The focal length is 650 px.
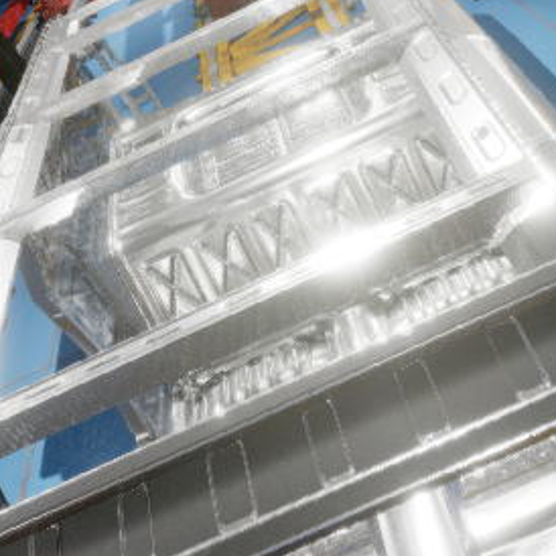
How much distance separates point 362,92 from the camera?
9.42 ft

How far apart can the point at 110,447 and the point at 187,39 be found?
237cm

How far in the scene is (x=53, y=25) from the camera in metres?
2.91

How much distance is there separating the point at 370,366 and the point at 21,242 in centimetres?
112

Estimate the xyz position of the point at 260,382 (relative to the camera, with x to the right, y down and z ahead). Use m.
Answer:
(-0.06, 0.42, 2.93)

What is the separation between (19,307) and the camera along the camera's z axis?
5.00m

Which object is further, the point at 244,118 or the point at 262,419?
the point at 244,118

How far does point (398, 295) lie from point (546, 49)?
2545 millimetres

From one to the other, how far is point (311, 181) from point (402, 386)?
1944 mm

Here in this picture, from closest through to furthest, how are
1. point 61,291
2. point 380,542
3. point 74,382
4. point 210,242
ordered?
point 74,382 < point 380,542 < point 61,291 < point 210,242

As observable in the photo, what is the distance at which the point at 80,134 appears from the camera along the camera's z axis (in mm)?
3156

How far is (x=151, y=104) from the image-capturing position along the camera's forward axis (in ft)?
21.3

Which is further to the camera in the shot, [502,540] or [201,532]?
[502,540]

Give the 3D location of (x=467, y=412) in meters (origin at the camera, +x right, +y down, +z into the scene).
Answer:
(0.25, 0.17, 0.88)

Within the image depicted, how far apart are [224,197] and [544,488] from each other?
1.64 metres

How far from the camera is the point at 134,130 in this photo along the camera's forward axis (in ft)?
11.3

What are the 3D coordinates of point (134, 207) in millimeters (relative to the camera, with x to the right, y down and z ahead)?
(-649, -345, 3065)

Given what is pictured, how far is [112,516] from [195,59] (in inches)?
253

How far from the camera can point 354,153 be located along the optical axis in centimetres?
273

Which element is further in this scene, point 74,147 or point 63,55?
point 74,147

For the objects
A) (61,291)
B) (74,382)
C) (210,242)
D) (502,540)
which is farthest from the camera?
(210,242)

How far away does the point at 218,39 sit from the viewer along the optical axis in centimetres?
205

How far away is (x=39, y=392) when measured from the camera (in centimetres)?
117
